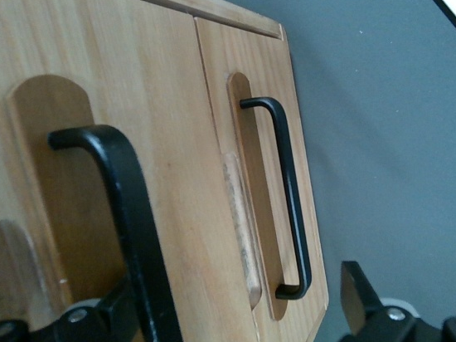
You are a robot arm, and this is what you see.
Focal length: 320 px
The black handle at (286,291) within 200 millimeters of the fingers' ends? (Y/N)
Answer: Y
